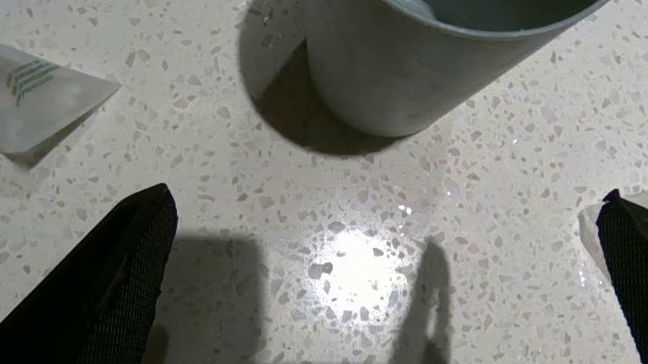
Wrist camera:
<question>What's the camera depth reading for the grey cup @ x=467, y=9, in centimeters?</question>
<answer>21.3</answer>
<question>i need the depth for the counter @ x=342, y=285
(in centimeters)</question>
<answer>20.9</answer>
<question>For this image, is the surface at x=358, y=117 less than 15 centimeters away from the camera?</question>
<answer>No</answer>
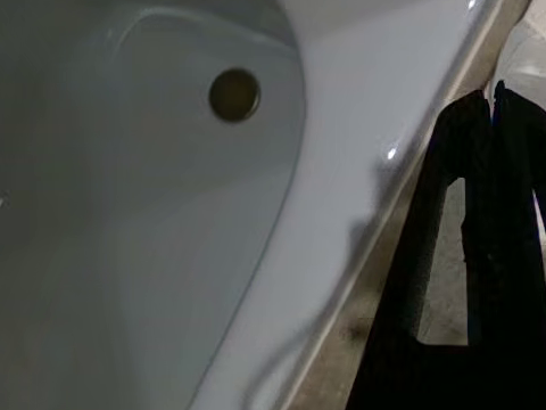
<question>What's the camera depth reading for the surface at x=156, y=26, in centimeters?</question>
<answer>114.0</answer>
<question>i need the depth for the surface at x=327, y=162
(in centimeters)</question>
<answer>61.3</answer>
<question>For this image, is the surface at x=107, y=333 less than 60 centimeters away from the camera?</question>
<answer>No</answer>
